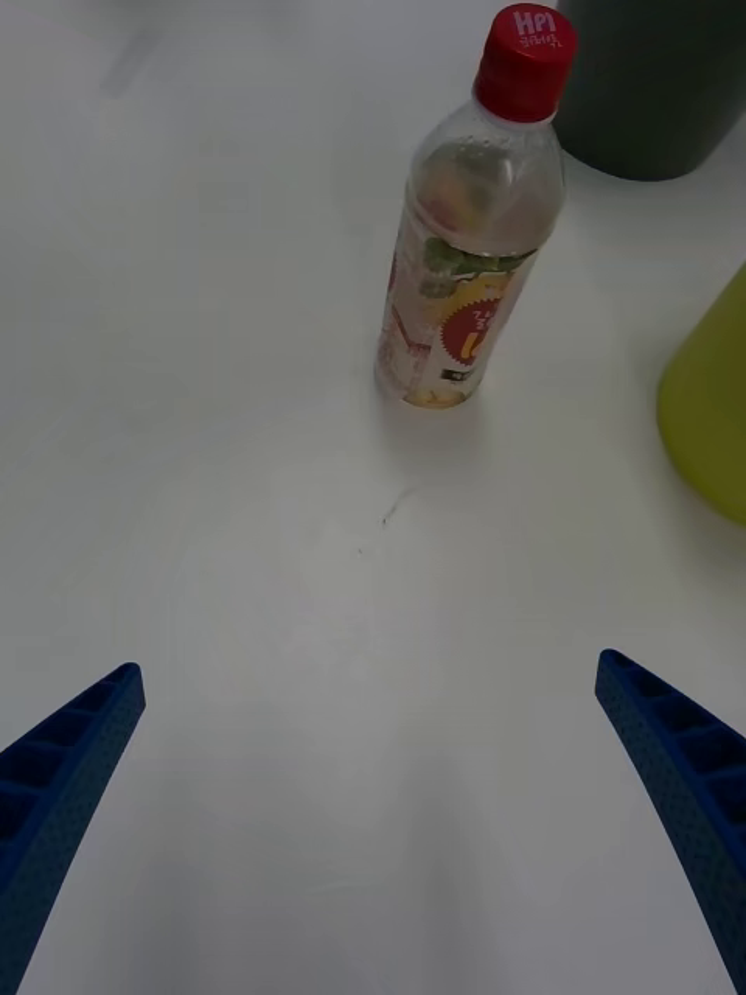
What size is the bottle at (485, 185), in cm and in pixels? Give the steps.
Actual size ≈ 19.8 cm
Edges: (389, 391), (565, 18)
Apparent size = √((565 − 389)² + (391 − 18)²) = 412 px
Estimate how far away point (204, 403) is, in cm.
36.1
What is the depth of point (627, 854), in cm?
30.1
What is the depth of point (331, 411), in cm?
37.1
